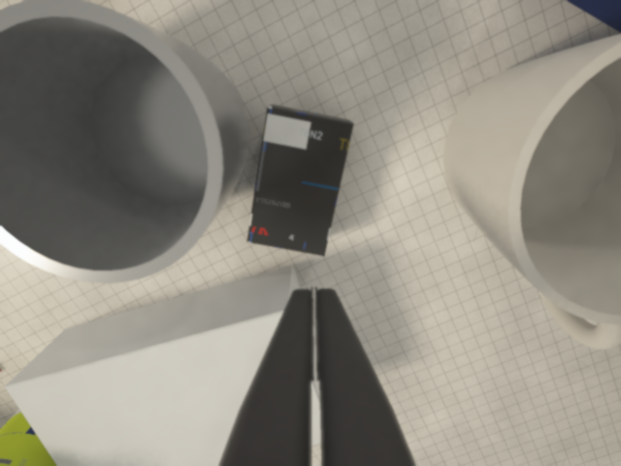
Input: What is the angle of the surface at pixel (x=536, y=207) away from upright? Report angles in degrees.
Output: ~90 deg.
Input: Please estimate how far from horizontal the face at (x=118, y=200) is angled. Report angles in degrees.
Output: ~86 deg.
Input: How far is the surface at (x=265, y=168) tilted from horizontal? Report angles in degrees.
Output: ~0 deg.
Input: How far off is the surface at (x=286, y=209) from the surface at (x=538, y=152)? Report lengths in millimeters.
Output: ~131 millimeters.
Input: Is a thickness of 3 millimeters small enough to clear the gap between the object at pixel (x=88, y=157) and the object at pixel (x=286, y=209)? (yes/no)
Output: Yes.
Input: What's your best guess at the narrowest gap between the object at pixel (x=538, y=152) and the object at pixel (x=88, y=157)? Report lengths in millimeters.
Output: ~92 millimeters.
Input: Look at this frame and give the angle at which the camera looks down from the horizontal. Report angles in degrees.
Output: ~71 deg.
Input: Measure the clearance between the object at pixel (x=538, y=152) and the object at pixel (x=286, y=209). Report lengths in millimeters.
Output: ~49 millimeters.
